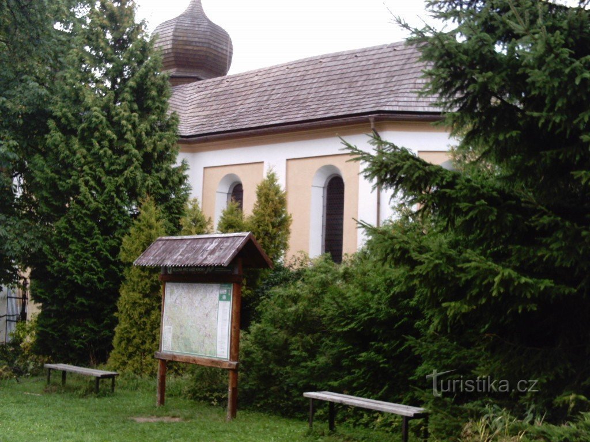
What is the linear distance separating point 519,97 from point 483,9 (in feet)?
3.17

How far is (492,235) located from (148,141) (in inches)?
447

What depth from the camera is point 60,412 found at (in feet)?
33.1

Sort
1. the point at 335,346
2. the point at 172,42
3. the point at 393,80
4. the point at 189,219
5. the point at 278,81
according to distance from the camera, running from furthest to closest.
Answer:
the point at 172,42
the point at 278,81
the point at 393,80
the point at 189,219
the point at 335,346

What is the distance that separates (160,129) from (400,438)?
11.3 metres

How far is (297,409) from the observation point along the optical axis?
409 inches

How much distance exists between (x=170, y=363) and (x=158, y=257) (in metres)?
3.59

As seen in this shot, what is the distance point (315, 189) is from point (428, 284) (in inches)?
489

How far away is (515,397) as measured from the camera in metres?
6.61

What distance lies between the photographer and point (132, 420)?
952cm

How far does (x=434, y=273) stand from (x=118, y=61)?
12.5 meters

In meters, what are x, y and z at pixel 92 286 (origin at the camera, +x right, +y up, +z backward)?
(-4.57, -1.49, -15.48)

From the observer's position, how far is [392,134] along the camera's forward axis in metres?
17.1

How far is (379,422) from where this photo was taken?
29.1ft

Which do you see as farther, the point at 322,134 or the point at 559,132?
the point at 322,134

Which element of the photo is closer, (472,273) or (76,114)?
(472,273)

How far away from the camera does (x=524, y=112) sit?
20.8 feet

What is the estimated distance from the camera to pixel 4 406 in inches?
422

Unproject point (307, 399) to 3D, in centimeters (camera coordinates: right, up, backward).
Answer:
(19, -266, -1019)

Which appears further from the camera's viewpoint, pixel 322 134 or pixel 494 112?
pixel 322 134

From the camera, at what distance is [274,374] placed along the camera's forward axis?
10695 millimetres

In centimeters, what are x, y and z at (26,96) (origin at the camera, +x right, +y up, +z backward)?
(-633, 292, -1616)

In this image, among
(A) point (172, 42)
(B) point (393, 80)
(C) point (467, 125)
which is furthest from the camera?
(A) point (172, 42)
